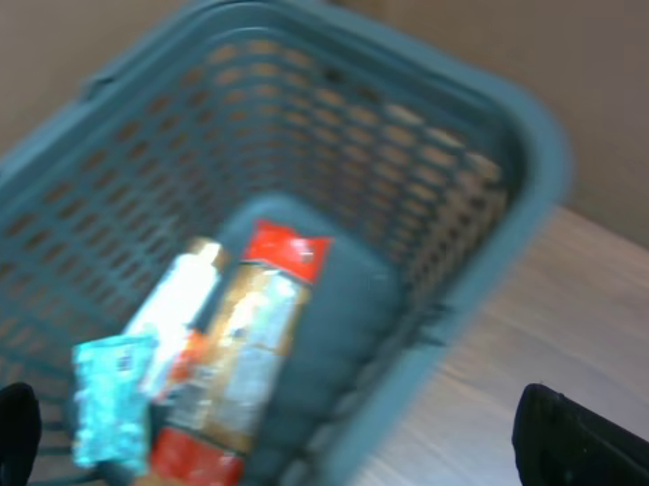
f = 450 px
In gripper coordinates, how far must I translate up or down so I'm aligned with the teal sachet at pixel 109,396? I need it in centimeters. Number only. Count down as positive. 24.1
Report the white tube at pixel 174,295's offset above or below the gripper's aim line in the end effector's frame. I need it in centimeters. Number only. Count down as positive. 18.4
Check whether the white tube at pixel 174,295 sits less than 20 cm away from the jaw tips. No.
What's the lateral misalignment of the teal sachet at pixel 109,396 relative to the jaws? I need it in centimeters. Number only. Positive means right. -15.3
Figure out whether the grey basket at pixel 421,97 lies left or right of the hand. right
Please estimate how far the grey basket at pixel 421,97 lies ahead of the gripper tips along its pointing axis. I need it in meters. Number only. 0.260
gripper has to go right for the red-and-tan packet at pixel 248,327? No.
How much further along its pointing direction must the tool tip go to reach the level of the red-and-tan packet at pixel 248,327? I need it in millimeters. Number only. 324
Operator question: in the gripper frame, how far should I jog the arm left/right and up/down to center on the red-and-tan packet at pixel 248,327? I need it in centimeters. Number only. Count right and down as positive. (-2.3, 21.0)
